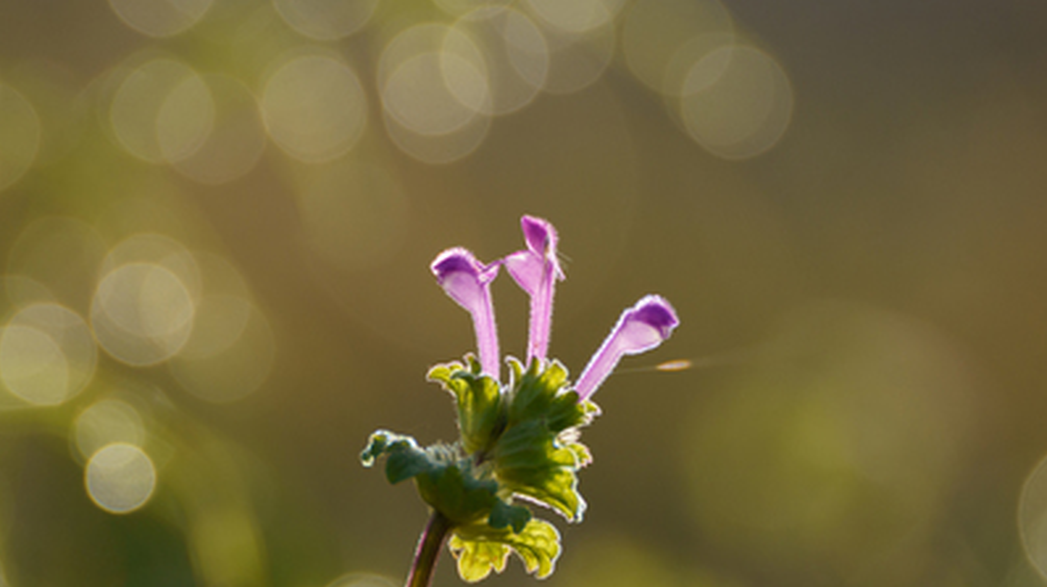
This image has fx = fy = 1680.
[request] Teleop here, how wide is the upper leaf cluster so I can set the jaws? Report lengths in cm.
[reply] 2 cm.
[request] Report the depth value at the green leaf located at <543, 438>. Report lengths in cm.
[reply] 17 cm.
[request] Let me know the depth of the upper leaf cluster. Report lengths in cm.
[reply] 18 cm.
